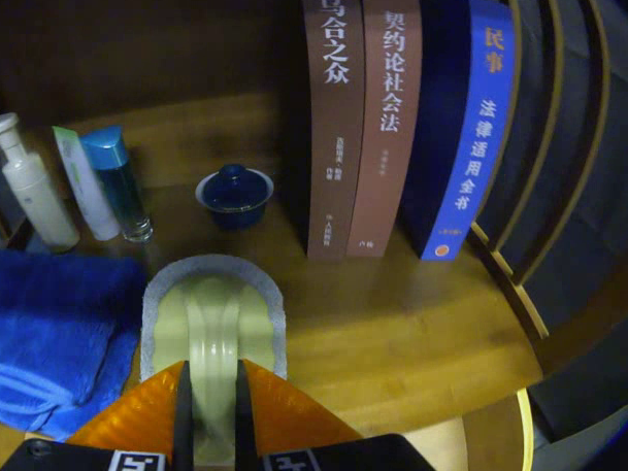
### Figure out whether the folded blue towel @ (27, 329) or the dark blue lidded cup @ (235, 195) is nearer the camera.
That would be the folded blue towel.

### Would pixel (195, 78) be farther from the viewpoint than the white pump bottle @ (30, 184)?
Yes.

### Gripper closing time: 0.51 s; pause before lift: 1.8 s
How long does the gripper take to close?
The gripper takes 0.51 s to close.

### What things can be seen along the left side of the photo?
There is a white pump bottle, a pale tube, a blue-green bottle and a blue towel.

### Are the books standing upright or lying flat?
The books are standing upright.

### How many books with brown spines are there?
There are two books with brown spines.

